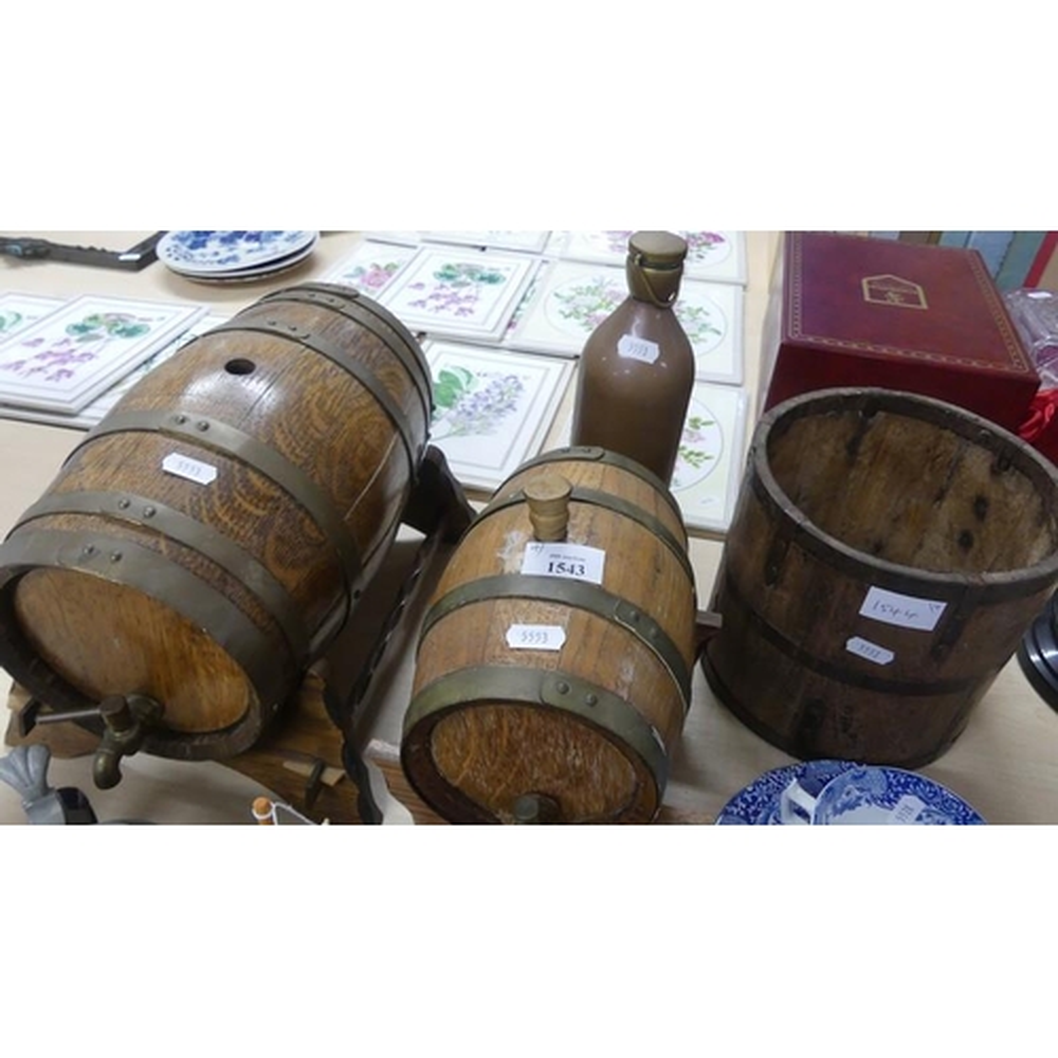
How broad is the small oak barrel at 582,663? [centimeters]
15.6
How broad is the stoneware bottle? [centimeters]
8.5
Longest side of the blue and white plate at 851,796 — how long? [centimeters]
15.8
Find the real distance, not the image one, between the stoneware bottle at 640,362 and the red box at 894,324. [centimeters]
29.3
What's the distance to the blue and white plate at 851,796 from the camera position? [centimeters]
76.4
